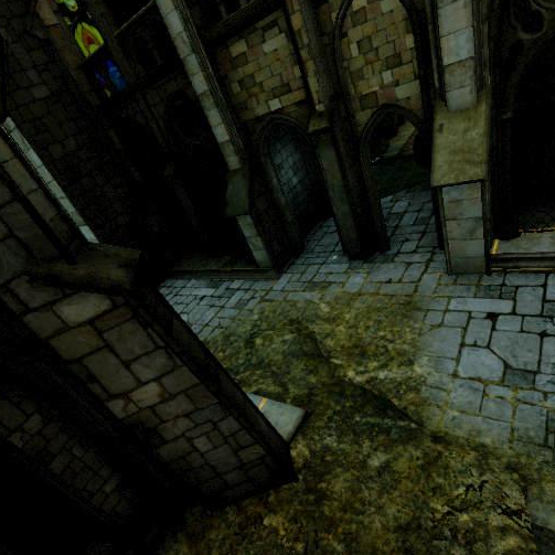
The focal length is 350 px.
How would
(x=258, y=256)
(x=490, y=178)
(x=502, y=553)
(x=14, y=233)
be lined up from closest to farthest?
(x=14, y=233) < (x=502, y=553) < (x=490, y=178) < (x=258, y=256)

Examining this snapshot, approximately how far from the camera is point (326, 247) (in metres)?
12.3

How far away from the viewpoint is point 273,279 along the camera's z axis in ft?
38.6

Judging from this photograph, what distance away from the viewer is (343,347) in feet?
26.5

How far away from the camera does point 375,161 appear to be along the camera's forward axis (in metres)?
24.4

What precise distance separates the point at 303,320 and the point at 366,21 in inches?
260

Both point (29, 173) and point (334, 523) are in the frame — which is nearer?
point (29, 173)

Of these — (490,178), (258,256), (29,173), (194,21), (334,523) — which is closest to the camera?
(29,173)

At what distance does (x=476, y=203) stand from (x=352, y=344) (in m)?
3.83

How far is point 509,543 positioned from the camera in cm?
420

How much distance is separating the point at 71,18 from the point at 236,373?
13.7 meters

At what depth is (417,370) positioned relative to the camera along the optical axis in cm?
688

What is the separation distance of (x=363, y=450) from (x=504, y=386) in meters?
2.59

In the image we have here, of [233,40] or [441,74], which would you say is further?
[233,40]

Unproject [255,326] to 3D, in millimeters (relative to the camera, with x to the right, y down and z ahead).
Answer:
(-647, 1420, 9962)

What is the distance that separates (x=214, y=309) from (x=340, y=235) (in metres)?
4.66

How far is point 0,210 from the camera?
2951 mm

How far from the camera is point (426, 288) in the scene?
873 centimetres

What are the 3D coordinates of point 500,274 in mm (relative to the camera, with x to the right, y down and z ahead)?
(4953, -28, 8284)

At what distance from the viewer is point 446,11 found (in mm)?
6547

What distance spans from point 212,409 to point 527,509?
13.9 ft

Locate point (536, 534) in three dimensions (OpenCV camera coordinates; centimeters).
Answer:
(315, 315, 429)

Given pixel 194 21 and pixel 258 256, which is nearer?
pixel 194 21
